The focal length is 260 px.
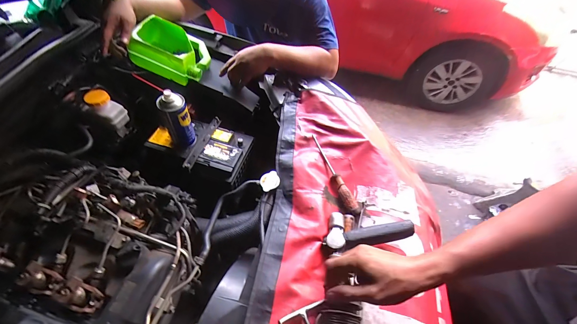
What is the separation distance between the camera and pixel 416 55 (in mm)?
2356

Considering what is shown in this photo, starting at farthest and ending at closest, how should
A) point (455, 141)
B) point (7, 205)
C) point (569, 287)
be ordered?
point (455, 141)
point (7, 205)
point (569, 287)

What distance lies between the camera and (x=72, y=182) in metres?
0.579

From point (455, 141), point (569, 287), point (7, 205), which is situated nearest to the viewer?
point (569, 287)

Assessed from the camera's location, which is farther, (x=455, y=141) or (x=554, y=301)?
(x=455, y=141)

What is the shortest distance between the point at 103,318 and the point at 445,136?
2525mm

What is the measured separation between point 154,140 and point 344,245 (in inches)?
22.35

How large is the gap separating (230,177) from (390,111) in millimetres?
2132

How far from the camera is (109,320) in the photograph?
437mm

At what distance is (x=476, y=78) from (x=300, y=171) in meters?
2.384

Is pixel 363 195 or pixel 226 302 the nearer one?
pixel 226 302

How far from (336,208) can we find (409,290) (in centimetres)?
26.3

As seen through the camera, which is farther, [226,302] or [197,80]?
[197,80]

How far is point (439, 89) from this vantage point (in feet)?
7.842

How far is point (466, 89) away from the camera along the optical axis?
2.305 metres

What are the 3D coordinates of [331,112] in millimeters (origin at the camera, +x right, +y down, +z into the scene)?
(118, -137, 727)

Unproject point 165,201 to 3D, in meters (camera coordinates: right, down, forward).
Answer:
(-0.300, 0.095, 0.644)

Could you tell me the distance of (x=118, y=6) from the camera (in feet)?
2.203

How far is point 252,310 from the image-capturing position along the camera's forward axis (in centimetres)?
46.0

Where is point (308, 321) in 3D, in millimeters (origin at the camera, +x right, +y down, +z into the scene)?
(33, 270, 447)

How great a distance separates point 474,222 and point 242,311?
5.724 feet

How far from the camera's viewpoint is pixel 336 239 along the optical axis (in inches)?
20.78

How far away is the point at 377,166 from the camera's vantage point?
656mm
